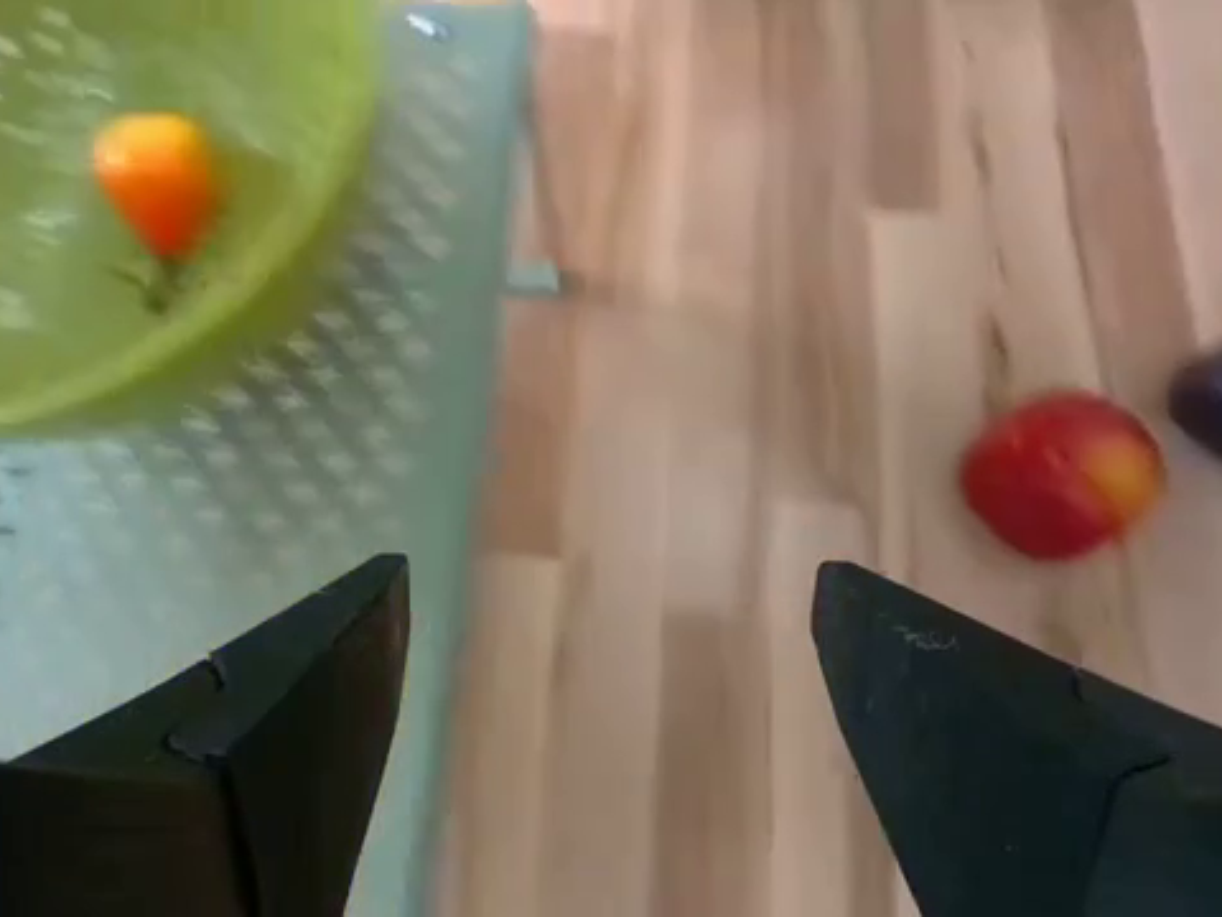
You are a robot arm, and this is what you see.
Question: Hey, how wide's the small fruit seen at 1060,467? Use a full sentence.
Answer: To fit around the small fruit seen at 1060,467, the fingers should spread 5.9 centimetres.

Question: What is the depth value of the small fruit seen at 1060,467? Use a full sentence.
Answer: The camera is separated from the small fruit seen at 1060,467 by 28.2 centimetres.

